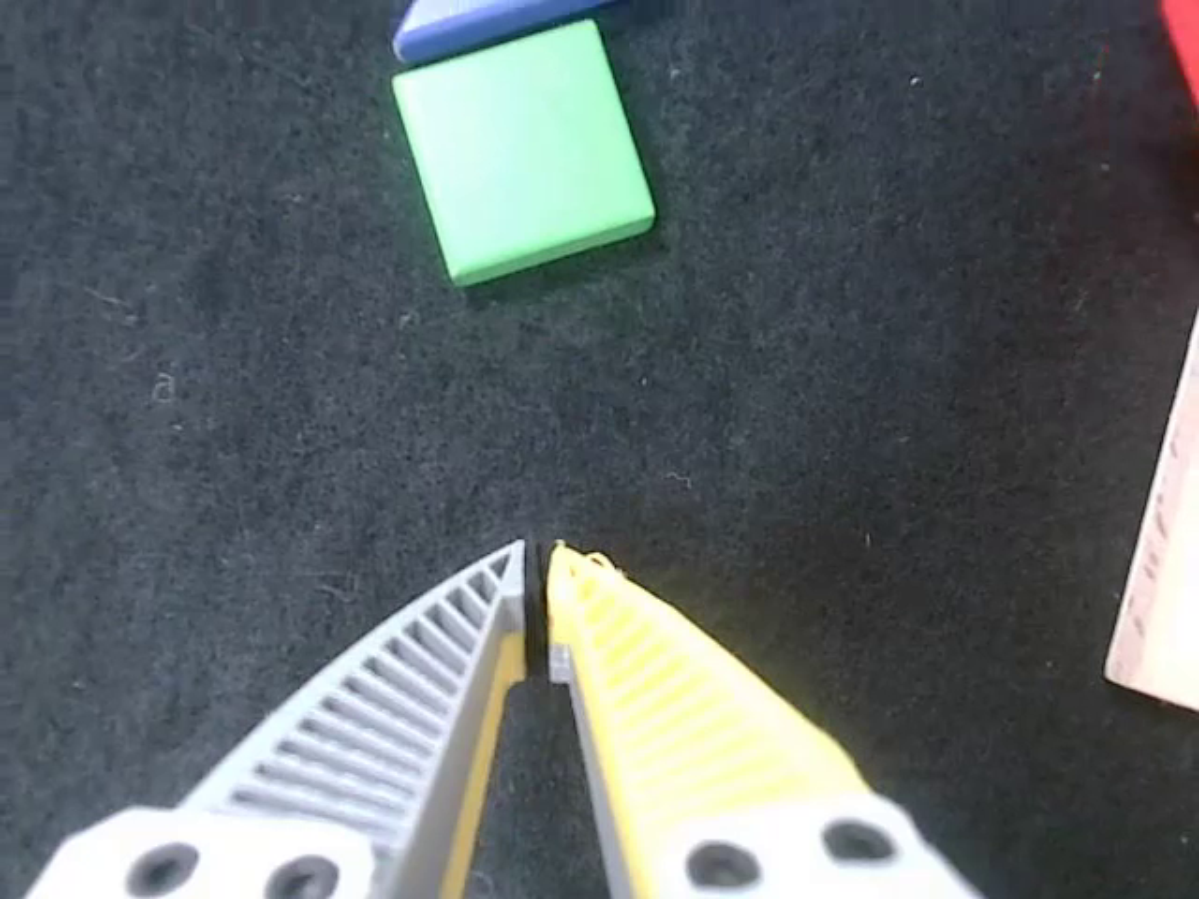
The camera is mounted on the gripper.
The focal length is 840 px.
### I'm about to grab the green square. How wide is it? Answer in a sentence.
The green square measures 3.8 cm across.

